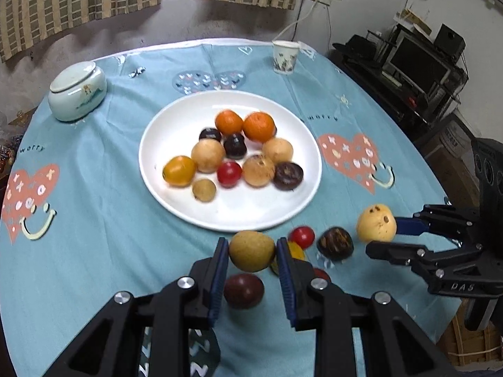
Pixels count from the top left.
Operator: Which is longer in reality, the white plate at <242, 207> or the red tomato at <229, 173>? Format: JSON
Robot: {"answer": "white plate"}
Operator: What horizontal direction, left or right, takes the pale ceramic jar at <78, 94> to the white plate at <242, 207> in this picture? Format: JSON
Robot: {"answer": "right"}
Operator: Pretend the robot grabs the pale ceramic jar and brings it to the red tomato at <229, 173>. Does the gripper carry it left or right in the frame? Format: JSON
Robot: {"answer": "right"}
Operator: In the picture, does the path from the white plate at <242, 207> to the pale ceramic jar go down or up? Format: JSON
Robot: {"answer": "up"}
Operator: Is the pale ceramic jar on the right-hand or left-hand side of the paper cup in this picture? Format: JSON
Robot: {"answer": "left"}
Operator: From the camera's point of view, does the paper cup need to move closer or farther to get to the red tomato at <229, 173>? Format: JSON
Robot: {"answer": "closer"}
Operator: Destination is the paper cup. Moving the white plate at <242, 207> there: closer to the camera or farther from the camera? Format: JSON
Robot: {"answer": "farther"}
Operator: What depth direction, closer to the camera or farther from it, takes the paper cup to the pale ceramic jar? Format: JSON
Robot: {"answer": "closer"}
